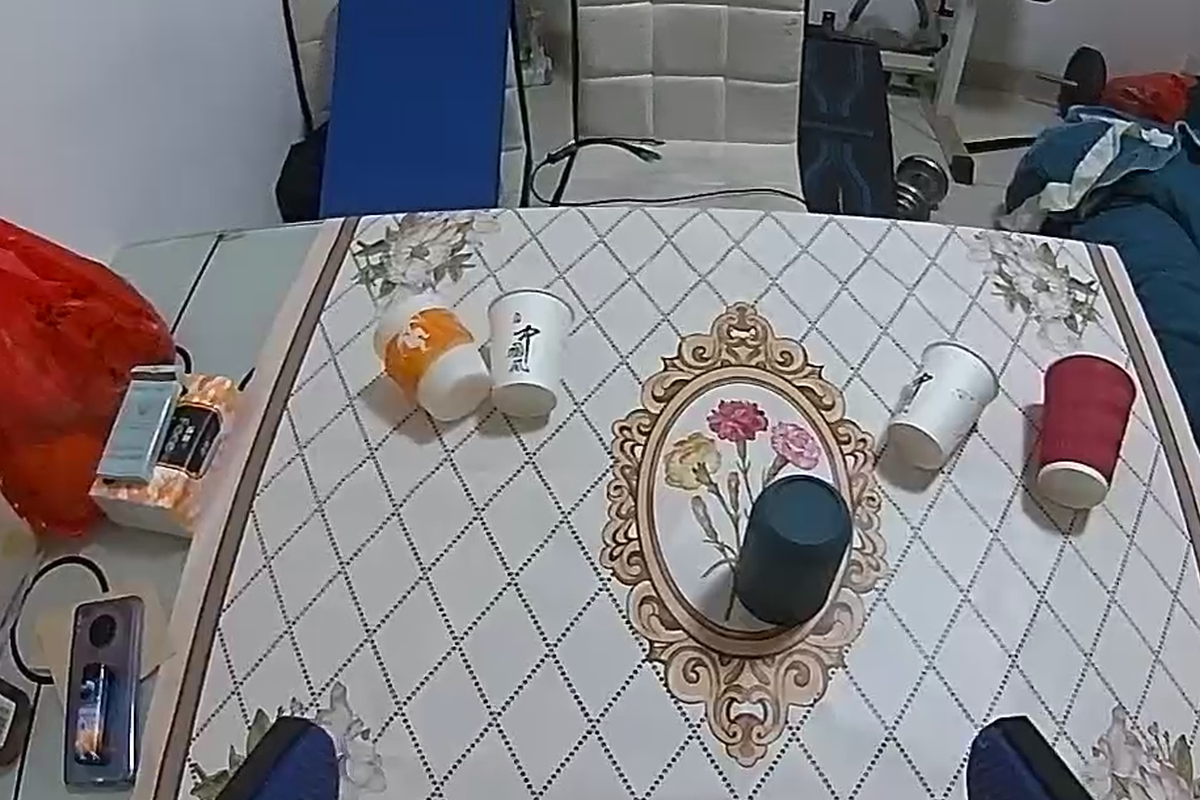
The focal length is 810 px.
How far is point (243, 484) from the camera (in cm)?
61.5
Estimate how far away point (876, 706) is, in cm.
52.0
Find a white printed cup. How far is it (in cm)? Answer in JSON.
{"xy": [526, 352], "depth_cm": 61.6}
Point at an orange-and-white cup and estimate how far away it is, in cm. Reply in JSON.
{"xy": [424, 358], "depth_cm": 60.6}
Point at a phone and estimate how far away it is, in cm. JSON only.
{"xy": [102, 693], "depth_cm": 50.1}
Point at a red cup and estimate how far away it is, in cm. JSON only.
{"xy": [1083, 430], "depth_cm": 57.2}
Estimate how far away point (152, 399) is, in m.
0.58
